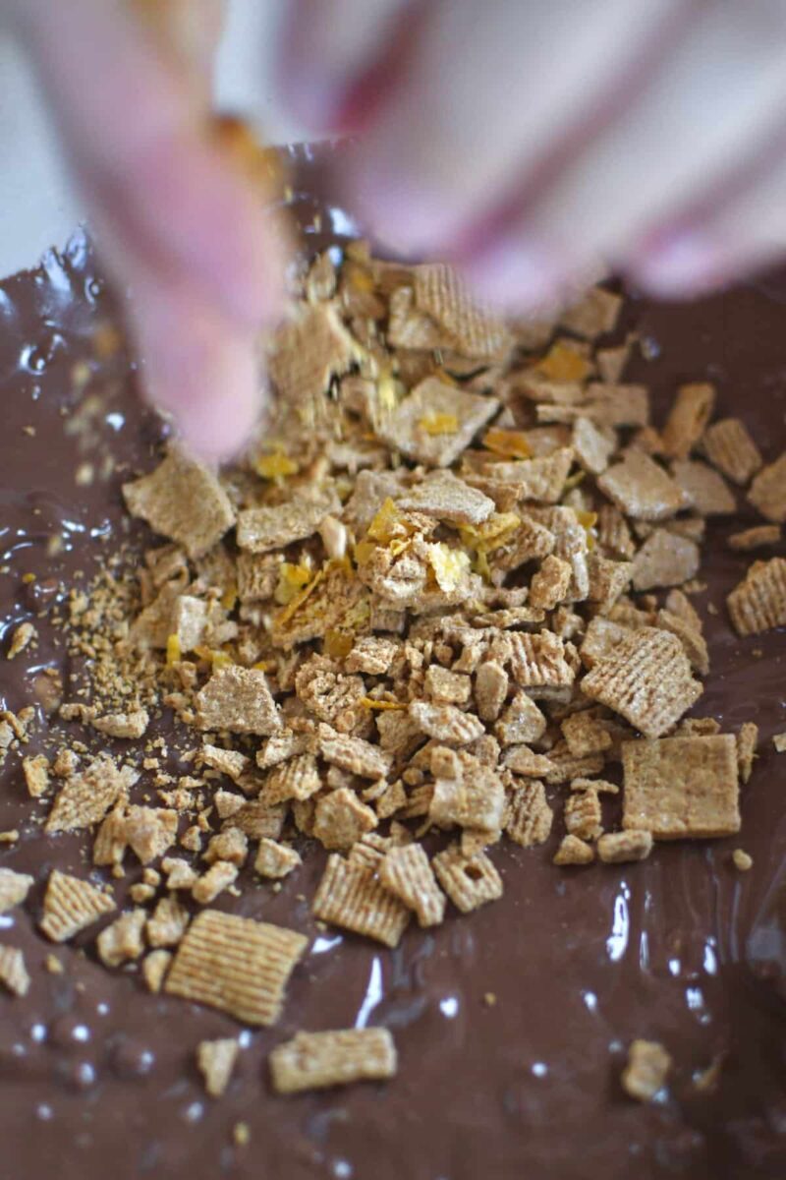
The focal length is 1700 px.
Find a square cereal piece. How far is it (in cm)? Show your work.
Pixel: (236, 966)
Opposite edges: (173, 962), (293, 969)
Apparent size = sqrt((293 - 173)^2 + (969 - 962)^2) = 120 px
Real size ≈ 2.0 cm
Depth = focal length * real size / apparent size = 1700 * 2.0 / 120 = 28.3 cm
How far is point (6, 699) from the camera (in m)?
0.320
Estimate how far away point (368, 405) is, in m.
0.350
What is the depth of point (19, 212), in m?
0.325
